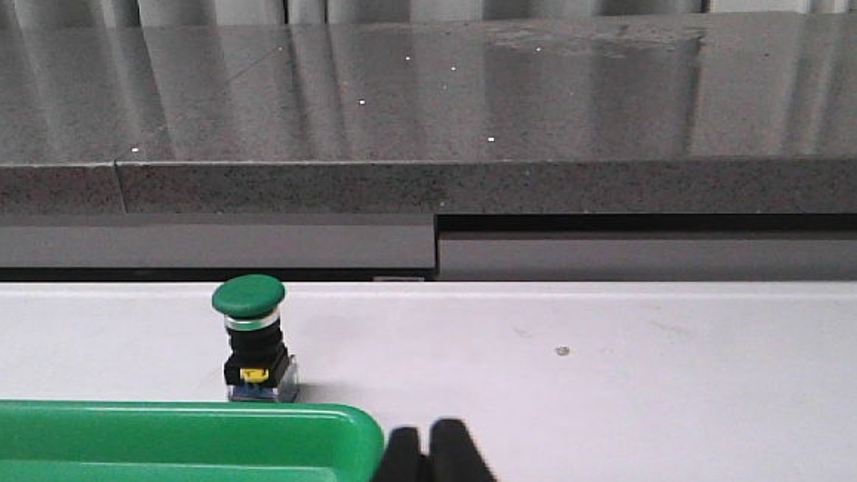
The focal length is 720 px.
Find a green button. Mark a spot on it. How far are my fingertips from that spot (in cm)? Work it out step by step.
Where the fingertips would meet: pixel (435, 478), depth ≈ 11.7 cm
Green button: pixel (252, 295), depth ≈ 38.3 cm
Forward = object depth − fingertip depth = 38.3 − 11.7 = 26.6 cm
Right of the fingertips ≈ -9.5 cm
Down from the fingertips ≈ -2.4 cm
Straight-line distance = √(forward² + right² + down²) = √(26.6² + (-9.5)² + (-2.4)²) = 28.3 cm
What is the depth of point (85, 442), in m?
0.386
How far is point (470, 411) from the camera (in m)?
0.411
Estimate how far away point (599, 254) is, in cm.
53.3
